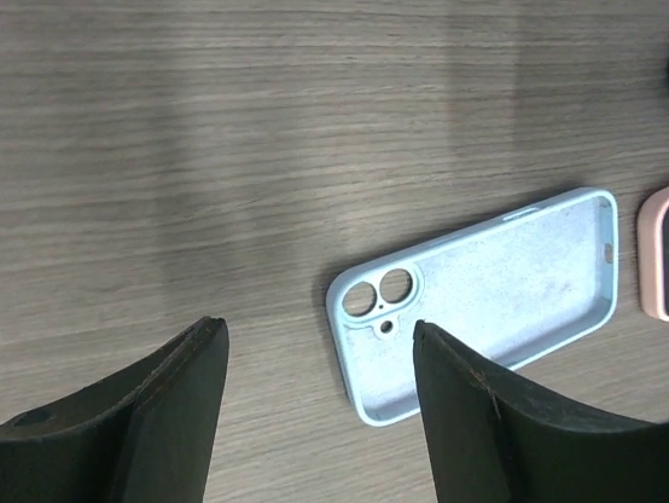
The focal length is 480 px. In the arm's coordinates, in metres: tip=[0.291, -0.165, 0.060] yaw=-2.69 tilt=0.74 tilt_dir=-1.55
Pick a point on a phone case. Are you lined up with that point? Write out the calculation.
Phone case: at (523, 282)
Where the gripper would land if lowered vertically: (278, 293)
Gap right in the picture ≈ 0.123 m
Gap up in the picture ≈ -0.005 m, after correcting for the viewing angle (in raw pixels, the point is above the landing spot)
Picture right, in the arm's axes = (cos(yaw), sin(yaw)) = (cos(-2.69), sin(-2.69)) = (-0.900, -0.436)
Picture up, in the arm's axes = (-sin(yaw), cos(yaw)) = (0.436, -0.900)
Move = gap right × picture right + gap up × picture up = 0.123 × (-0.900, -0.436) + (-0.005) × (0.436, -0.900) = (-0.113, -0.049) m
Goal = tip + move = (0.291, -0.165) + (-0.113, -0.049) = (0.178, -0.214) m
Distance to move = √((-0.113)² + (-0.049)²) = 0.123 m
Lined up (within 0.02 m)? 0.123 ≥ 0.02, so no
